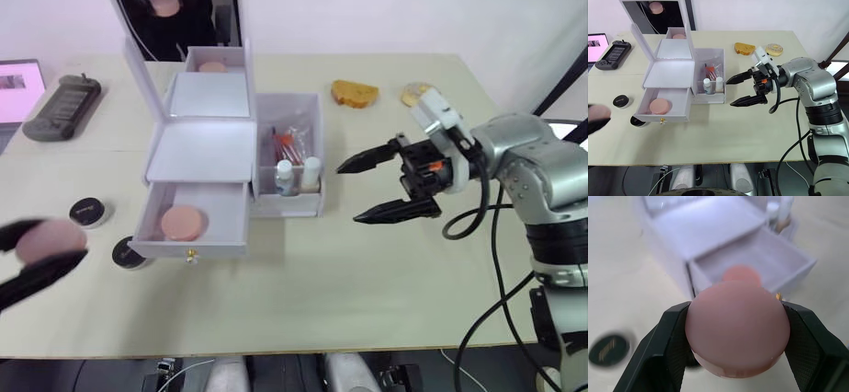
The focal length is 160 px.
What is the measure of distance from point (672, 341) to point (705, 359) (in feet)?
0.059

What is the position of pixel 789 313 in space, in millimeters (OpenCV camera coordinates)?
(37, 10, 84)

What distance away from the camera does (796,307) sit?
83 mm

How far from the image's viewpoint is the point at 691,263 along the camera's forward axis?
213 mm

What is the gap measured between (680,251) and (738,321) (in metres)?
0.169

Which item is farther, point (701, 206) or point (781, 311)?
point (701, 206)

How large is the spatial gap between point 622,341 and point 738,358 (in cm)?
24.0

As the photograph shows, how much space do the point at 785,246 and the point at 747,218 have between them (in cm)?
8.0

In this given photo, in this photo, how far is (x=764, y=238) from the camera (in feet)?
0.875

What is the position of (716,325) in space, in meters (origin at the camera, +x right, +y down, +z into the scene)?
(-0.001, 0.016, 0.080)

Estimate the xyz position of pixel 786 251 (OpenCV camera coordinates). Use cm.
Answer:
(10.4, -6.4, 24.3)

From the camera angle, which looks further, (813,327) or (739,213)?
(739,213)

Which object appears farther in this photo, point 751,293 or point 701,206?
point 701,206

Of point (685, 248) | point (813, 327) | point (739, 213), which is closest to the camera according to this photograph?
point (813, 327)

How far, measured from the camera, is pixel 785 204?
0.308 meters

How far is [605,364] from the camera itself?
0.739 ft

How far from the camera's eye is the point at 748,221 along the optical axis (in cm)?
26.2

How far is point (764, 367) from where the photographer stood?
0.231 feet

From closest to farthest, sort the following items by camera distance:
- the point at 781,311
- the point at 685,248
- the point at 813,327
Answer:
the point at 813,327, the point at 781,311, the point at 685,248

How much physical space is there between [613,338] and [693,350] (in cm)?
23.4

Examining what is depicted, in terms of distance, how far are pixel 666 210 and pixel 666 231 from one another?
5.1 cm

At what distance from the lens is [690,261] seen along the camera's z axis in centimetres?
21.4

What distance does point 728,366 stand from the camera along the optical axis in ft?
0.229
